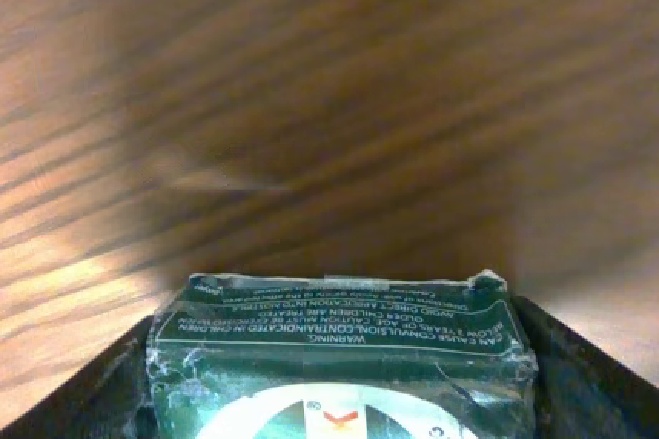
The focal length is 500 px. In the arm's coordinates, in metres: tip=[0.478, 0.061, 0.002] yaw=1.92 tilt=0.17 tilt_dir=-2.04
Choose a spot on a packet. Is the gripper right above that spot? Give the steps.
Packet: pixel (340, 363)
Where the gripper would land: (323, 352)
Gap right in the picture ≈ 0.004 m
Gap up in the picture ≈ 0.012 m, ignoring height (the point only appears below the landing spot because of the viewpoint)
Picture right, in the arm's axes = (cos(yaw), sin(yaw)) = (cos(1.92), sin(1.92)) = (-0.342, 0.940)
Picture up, in the arm's axes = (-sin(yaw), cos(yaw)) = (-0.940, -0.342)
Move = gap right × picture right + gap up × picture up = 0.004 × (-0.342, 0.940) + 0.012 × (-0.940, -0.342) = (-0.013, 0.000) m
Target = tip + move = (0.478, 0.061) + (-0.013, 0.000) = (0.465, 0.061) m
Distance to move = √((-0.013)² + 0.000²) = 0.013 m
Lined up (within 0.02 m)? 0.013 < 0.02, so yes
